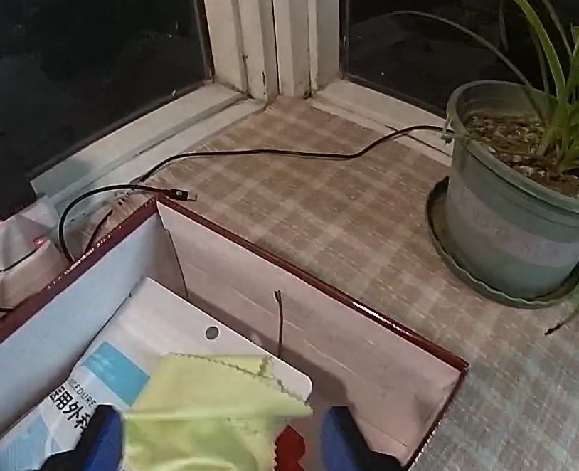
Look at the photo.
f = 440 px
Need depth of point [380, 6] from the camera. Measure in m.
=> 0.431
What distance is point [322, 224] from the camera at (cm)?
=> 36.9
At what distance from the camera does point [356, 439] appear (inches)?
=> 3.7
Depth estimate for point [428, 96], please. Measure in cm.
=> 46.3
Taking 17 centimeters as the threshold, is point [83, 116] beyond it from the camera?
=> Yes.
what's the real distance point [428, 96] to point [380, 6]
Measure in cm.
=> 11.3
